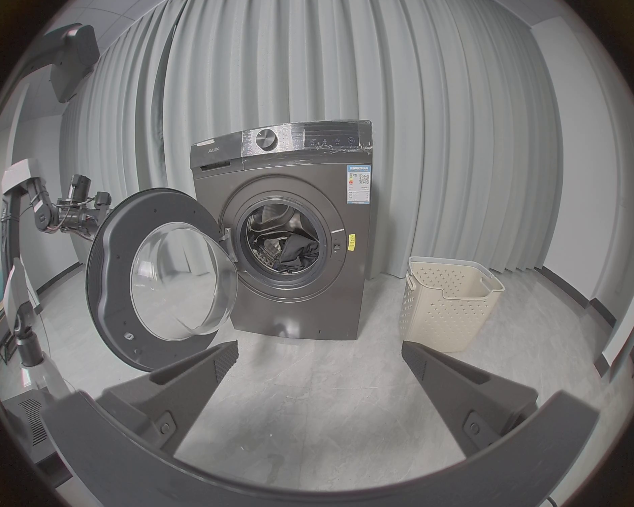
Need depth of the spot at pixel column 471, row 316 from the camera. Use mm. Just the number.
518
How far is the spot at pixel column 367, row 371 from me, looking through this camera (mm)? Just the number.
595
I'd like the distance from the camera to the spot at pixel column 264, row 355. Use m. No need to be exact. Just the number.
0.68
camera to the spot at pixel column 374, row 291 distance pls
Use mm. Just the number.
1087
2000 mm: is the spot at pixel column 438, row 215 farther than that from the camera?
no
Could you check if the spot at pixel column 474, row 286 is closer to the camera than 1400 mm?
yes
